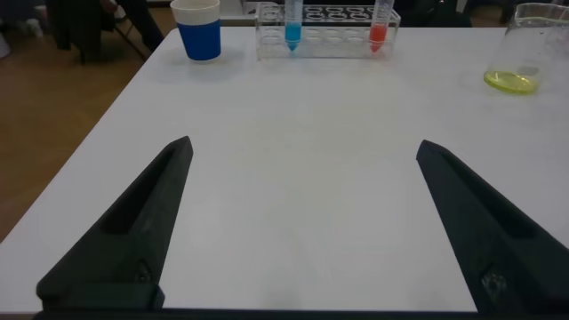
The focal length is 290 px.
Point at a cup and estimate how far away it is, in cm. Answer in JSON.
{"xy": [196, 12], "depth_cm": 43.0}
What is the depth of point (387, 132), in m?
0.359
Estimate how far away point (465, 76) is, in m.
0.467
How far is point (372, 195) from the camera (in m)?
0.286
